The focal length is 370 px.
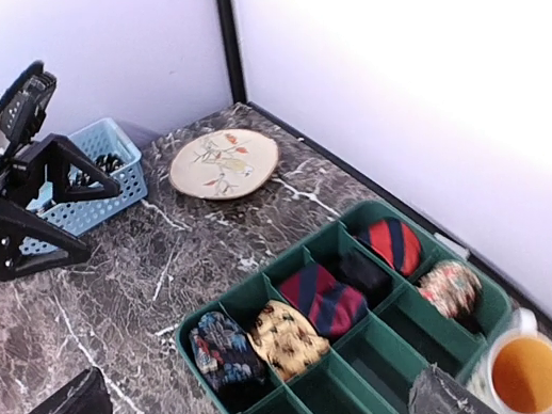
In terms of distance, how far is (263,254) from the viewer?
52.1cm

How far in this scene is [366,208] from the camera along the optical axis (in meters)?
0.465

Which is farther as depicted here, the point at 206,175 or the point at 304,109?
the point at 304,109

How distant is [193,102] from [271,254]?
1.581 ft

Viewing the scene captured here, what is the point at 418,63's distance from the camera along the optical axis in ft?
1.441

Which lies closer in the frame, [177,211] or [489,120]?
[489,120]

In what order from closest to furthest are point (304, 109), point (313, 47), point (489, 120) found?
point (489, 120), point (313, 47), point (304, 109)

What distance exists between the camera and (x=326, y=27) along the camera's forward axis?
0.542m

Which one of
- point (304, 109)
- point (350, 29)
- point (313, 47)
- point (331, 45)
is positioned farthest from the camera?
point (304, 109)

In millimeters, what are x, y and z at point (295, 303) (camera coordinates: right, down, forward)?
(21, 102, 376)

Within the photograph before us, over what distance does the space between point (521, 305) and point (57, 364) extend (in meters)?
0.651

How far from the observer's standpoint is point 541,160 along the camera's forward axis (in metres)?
0.349

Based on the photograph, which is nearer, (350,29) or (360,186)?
(350,29)

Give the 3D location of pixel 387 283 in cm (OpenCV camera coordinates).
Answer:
(12.8, 8.7, 40.1)

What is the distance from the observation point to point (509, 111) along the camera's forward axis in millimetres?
360

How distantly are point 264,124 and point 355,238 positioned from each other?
40.8cm

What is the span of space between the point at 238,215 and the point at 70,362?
13.34 inches

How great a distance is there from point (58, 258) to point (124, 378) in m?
0.240

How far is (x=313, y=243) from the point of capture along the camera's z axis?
1.428 ft

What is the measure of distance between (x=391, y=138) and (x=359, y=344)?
32.0 centimetres

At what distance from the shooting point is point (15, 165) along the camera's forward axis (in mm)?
241

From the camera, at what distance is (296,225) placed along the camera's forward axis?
0.556 metres

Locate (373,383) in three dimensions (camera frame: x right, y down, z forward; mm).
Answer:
(110, 196, 366)
